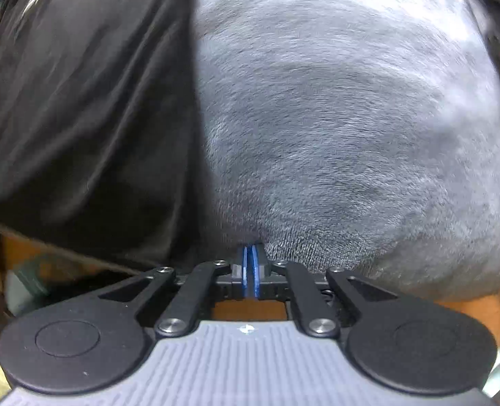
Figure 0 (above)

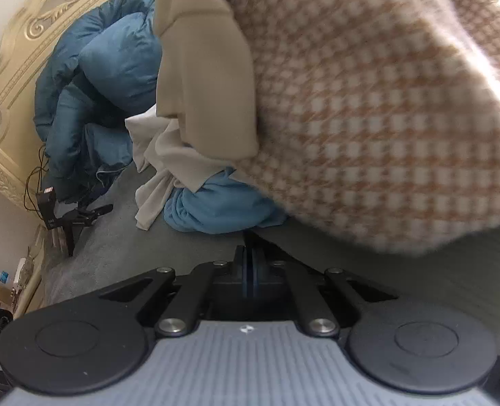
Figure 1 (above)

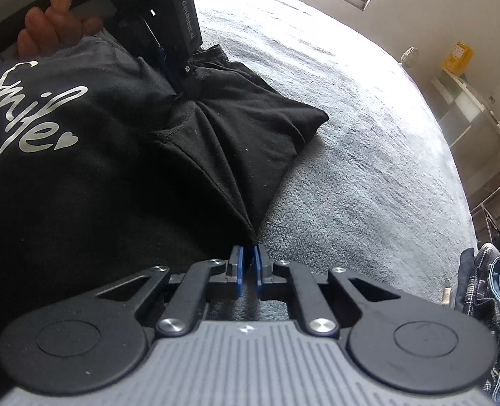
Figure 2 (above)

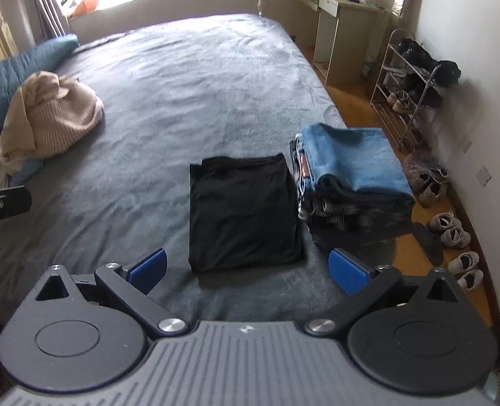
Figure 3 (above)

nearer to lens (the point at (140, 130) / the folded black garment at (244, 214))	The folded black garment at (244, 214).
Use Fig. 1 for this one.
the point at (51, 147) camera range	46.8 cm.
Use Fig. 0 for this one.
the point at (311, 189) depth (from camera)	15.2 cm.
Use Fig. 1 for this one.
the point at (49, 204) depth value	37.8 cm.
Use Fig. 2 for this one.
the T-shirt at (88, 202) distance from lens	13.3 cm.
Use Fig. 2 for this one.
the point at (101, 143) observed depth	15.3 cm.
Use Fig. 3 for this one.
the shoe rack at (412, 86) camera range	103.0 cm.
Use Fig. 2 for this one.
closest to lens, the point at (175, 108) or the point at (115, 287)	The point at (115, 287).
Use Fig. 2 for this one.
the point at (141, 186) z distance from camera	15.5 cm.
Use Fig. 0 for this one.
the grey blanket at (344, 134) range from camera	14.7 cm.
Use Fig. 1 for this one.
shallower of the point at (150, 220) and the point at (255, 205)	The point at (255, 205).
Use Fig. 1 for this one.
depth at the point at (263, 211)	20.7 cm.
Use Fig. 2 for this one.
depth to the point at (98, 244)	12.6 cm.
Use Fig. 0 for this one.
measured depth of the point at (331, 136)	14.8 cm.
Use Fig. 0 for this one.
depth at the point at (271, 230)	15.9 cm.
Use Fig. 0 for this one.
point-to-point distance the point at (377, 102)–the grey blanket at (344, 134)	3.5 cm.
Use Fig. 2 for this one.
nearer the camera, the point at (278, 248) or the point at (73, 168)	The point at (73, 168).
